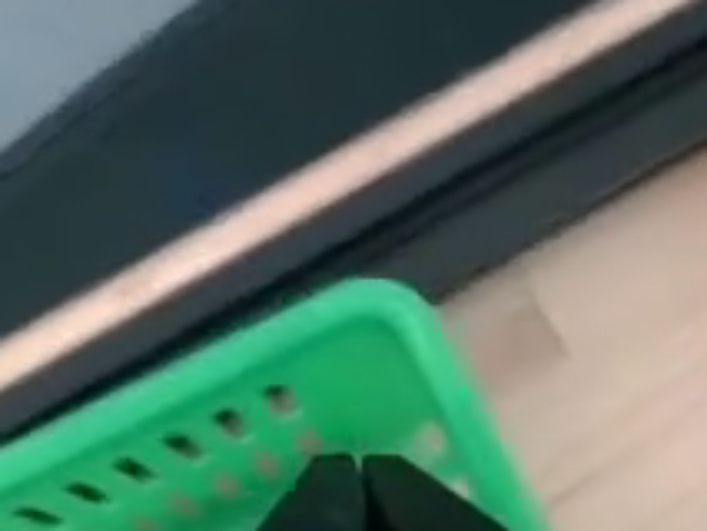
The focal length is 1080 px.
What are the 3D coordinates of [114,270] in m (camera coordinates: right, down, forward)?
(-0.124, 0.003, 0.545)

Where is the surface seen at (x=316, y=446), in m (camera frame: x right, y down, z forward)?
(-0.006, 0.025, 0.150)

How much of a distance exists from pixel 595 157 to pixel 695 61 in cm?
2.3

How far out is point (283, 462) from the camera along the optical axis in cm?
15.1

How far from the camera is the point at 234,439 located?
14.0 centimetres

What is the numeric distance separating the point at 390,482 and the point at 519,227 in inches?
3.10

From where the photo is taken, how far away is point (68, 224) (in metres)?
0.55

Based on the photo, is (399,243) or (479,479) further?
(399,243)

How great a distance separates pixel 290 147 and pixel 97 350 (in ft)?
1.30

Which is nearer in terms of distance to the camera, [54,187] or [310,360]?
[310,360]

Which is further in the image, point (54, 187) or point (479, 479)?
point (54, 187)

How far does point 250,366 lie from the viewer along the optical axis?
12.6 cm

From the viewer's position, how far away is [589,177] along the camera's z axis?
170 millimetres

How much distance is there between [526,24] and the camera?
568mm

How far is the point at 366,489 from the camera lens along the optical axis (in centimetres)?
9.7

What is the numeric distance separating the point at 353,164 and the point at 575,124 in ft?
0.12

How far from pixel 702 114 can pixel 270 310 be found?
73mm

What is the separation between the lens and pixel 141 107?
1.856ft

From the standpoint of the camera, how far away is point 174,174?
556 millimetres

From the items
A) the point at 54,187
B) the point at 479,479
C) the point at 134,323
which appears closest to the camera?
the point at 479,479

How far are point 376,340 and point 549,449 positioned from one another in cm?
5.8

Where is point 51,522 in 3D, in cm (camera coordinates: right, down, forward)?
(-4.1, 3.5, 14.1)

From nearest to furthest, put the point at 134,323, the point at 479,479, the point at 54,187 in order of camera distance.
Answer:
the point at 479,479 → the point at 134,323 → the point at 54,187
